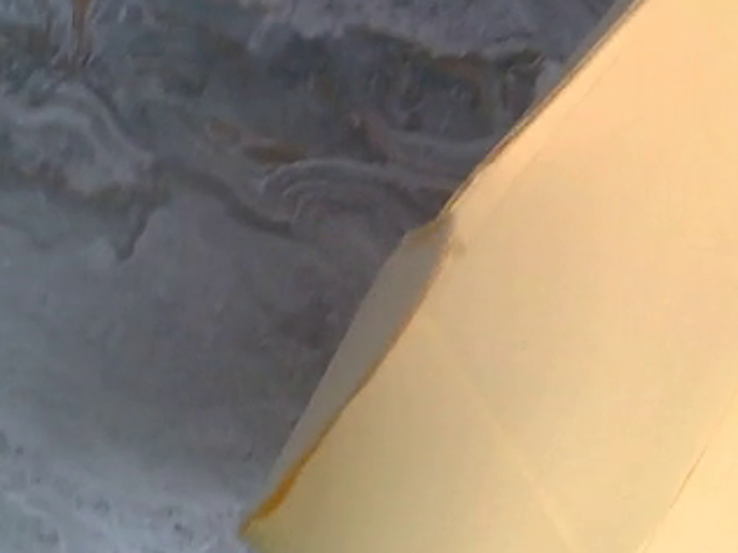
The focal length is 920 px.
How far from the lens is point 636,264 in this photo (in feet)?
0.549

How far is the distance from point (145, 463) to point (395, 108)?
104 millimetres

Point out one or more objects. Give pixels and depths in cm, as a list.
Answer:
- paper box (650, 334): 18.3 cm

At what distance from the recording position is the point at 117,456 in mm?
176

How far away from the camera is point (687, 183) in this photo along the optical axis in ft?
0.565

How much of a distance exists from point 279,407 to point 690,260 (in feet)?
0.295

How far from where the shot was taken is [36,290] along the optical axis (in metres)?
0.174

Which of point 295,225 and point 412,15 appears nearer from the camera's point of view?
point 295,225

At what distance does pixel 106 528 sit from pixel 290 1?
0.409 feet

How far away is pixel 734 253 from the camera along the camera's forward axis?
8.02 inches

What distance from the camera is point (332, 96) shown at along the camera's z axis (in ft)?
0.713

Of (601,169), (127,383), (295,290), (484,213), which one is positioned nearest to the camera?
(484,213)

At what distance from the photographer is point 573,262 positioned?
149 millimetres

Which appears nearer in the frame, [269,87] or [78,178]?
[78,178]

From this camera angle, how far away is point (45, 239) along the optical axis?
0.177 meters

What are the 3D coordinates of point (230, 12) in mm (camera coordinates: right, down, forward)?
(-32, -60, 207)

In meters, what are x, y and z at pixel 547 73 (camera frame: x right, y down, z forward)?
(0.050, -0.057, 0.256)

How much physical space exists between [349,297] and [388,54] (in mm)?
64
